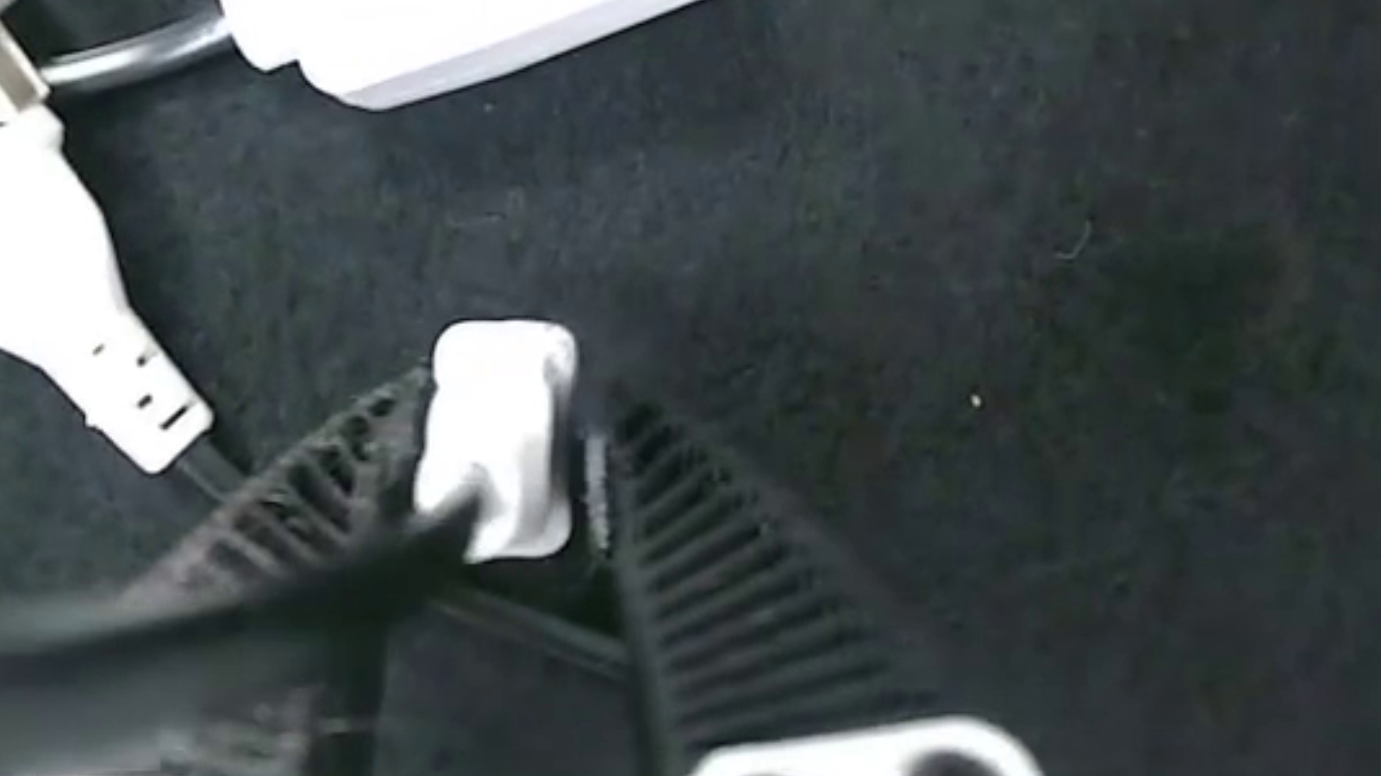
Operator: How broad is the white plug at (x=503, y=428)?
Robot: 1.6cm
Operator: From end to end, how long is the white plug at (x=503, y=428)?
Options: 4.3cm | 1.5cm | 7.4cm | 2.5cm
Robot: 2.5cm
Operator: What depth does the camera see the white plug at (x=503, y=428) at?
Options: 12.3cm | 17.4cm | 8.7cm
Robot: 12.3cm
